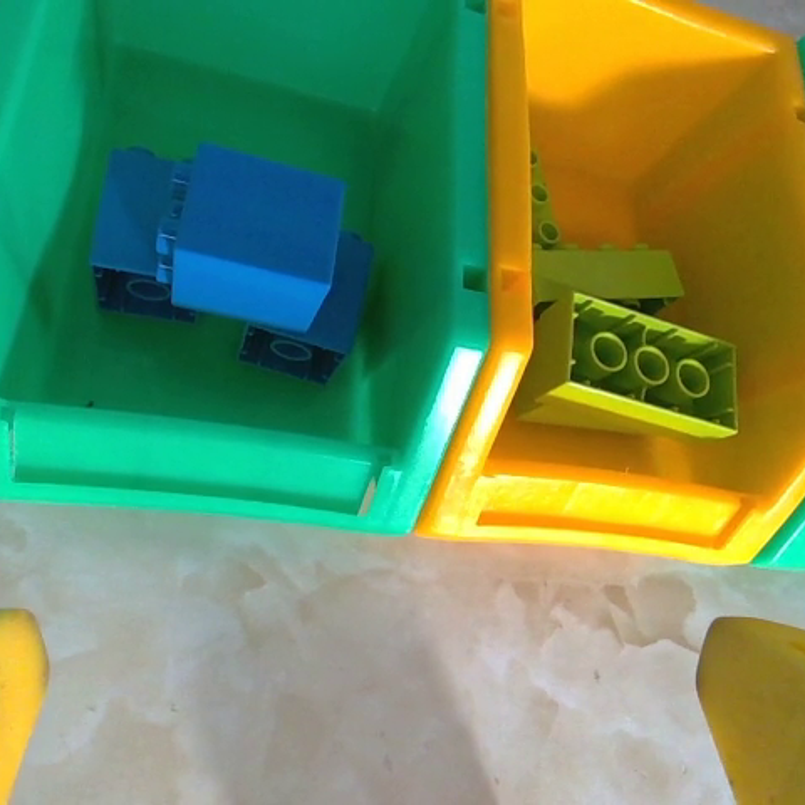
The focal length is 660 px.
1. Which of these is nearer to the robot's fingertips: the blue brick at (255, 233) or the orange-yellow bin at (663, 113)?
blue brick
